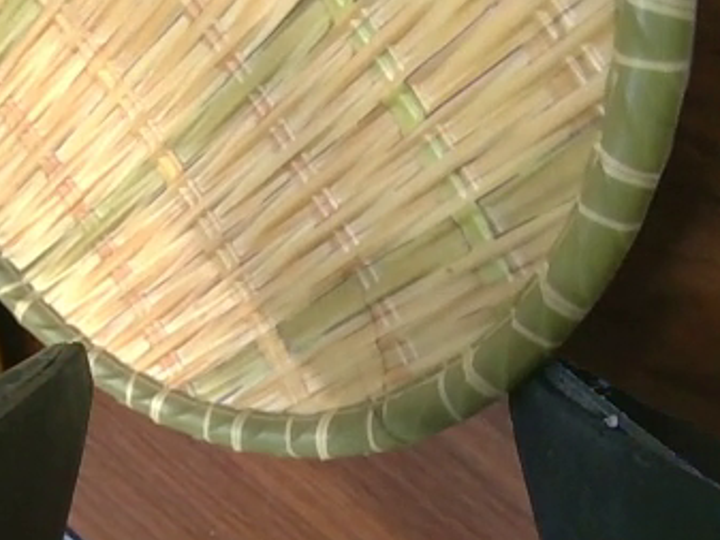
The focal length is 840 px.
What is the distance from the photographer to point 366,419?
0.513ft

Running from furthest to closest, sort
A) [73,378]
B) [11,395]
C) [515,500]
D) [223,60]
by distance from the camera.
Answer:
[515,500], [223,60], [73,378], [11,395]

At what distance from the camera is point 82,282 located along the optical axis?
0.625ft

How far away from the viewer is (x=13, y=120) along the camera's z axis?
184mm

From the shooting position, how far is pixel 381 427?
0.154m

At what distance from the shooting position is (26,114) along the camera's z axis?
182 mm

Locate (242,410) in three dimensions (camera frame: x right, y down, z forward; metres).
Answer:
(-0.025, 0.030, 0.176)

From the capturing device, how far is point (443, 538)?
191mm

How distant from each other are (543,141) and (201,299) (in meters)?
0.084

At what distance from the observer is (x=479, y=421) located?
173 millimetres

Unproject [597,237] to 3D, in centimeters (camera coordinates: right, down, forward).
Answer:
(3.3, -0.4, 11.9)

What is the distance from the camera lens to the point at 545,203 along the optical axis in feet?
0.414

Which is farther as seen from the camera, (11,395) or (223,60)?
(223,60)

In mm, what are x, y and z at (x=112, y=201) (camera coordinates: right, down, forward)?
(-54, -15, 181)

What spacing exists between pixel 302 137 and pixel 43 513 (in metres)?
0.077

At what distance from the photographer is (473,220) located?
0.446ft

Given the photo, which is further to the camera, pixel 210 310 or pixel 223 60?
pixel 210 310

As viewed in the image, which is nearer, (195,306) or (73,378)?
(73,378)

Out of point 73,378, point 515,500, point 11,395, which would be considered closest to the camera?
point 11,395

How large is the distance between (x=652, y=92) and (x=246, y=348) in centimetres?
9.8

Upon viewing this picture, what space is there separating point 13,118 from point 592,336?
13.1 centimetres
